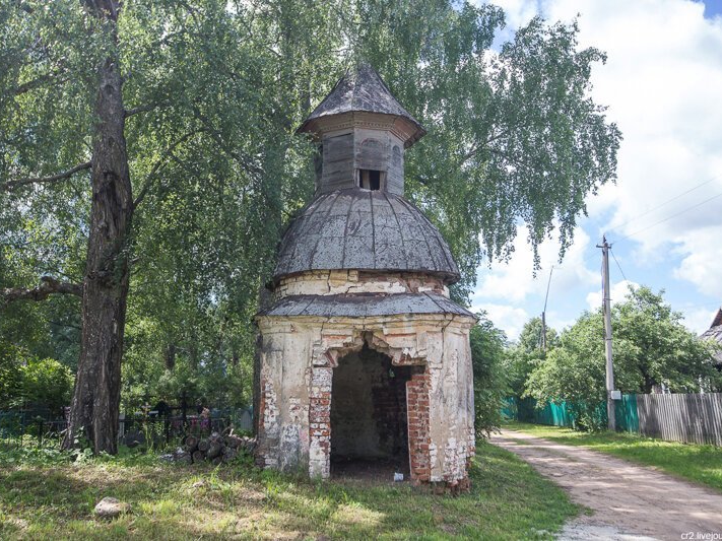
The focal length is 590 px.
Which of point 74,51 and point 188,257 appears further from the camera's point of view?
point 188,257

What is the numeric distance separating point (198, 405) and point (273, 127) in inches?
341

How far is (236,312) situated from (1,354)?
6757 mm

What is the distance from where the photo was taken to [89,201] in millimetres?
15840

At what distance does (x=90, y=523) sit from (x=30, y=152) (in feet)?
17.7

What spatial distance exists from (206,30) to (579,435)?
20426mm

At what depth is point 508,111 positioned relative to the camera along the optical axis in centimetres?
1655

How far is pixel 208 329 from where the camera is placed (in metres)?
12.9

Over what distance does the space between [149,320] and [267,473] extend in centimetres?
1083

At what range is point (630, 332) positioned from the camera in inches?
908

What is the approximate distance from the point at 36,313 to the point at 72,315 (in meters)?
2.44

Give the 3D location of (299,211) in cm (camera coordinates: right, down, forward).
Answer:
(-131, -125, 1254)

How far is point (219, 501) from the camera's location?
8.18 m

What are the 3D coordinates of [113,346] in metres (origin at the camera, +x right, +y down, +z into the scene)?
(-4.66, 1.43, 11.12)

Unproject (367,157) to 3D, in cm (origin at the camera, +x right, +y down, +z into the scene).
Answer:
(13, -242, 1271)

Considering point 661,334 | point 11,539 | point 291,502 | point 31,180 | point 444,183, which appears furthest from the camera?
point 661,334

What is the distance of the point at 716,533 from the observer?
8.59 metres

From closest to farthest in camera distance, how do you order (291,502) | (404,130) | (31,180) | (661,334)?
1. (291,502)
2. (31,180)
3. (404,130)
4. (661,334)

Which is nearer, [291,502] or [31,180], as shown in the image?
[291,502]

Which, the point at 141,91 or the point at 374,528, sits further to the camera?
the point at 141,91

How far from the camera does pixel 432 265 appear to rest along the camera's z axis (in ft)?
35.3

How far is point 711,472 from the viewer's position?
44.5 ft

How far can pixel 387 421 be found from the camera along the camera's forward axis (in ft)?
45.8
